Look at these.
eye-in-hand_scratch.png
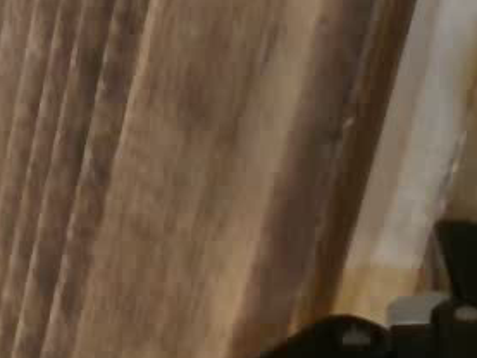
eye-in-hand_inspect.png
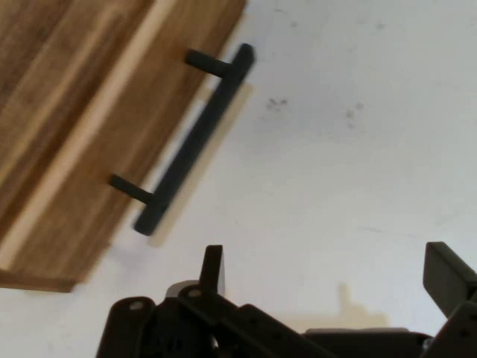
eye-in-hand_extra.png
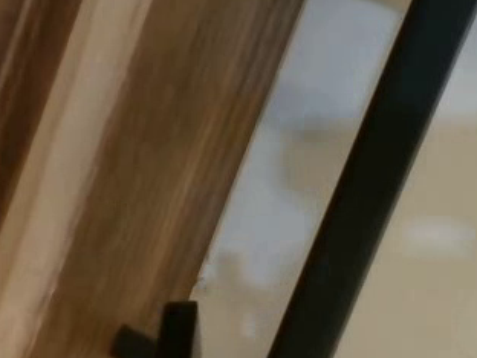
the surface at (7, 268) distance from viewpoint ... 201 millimetres
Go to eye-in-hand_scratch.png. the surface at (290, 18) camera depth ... 191 millimetres
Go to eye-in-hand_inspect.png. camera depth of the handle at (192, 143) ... 363 millimetres
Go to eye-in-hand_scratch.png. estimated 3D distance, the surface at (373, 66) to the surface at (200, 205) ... 44 millimetres
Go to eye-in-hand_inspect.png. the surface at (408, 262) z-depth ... 368 millimetres
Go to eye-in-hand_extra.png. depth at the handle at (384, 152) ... 224 millimetres
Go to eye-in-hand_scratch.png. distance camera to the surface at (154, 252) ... 214 millimetres
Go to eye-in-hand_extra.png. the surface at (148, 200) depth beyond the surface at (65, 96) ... 38 millimetres
